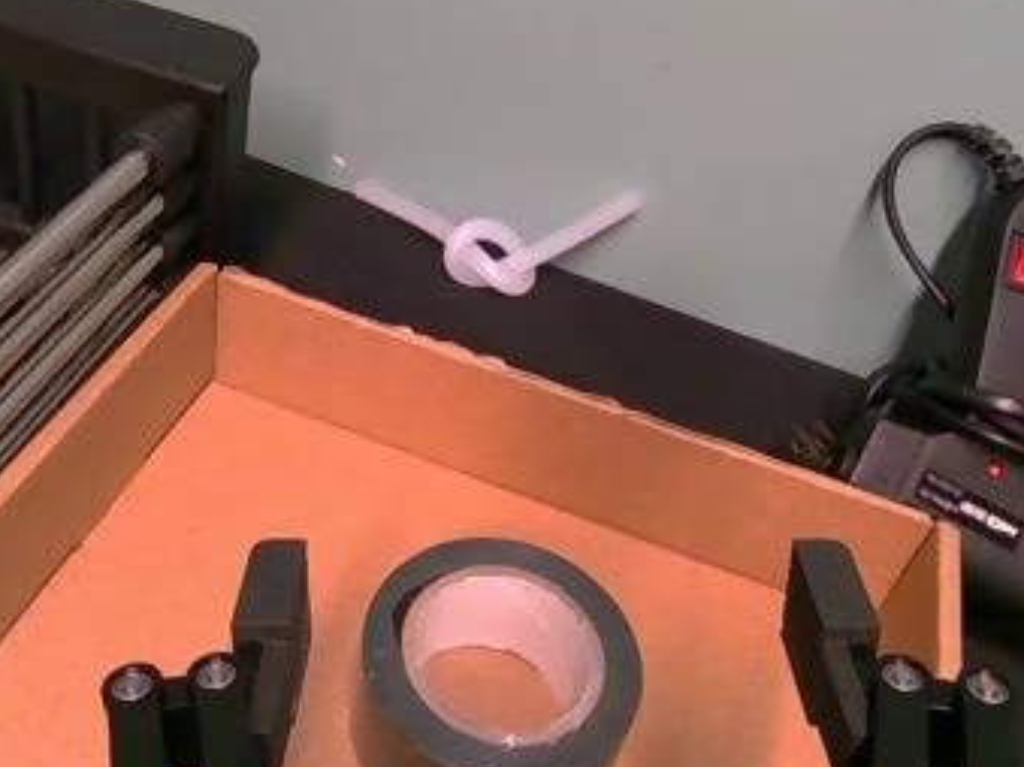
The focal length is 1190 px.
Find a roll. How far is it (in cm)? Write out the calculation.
Position in the image: (451, 759)
Endpoints: (360, 683), (641, 683)
Span in pixels = 641 − 360 = 281 px
Real span ≈ 5.7 cm
Distance from the camera = focal length × real span / span in pixels = 1190 × 5.7 / 281 = 24.1 cm
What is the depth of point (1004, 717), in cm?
15.0
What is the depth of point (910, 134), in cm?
33.2
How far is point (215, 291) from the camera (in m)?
0.315
